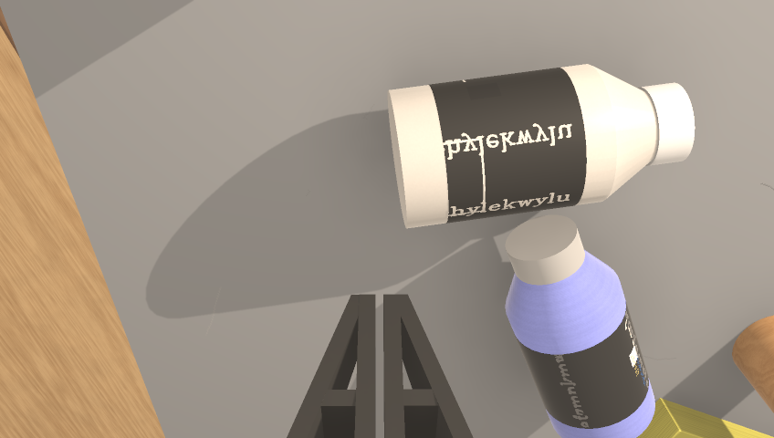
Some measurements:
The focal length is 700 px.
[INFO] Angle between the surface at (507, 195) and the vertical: 72 degrees
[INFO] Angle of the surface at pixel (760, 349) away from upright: 0 degrees
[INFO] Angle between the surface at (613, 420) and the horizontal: 2 degrees
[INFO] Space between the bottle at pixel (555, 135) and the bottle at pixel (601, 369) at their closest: 13 mm
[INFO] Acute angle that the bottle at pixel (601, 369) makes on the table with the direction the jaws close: 67 degrees
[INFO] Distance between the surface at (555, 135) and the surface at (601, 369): 111 mm
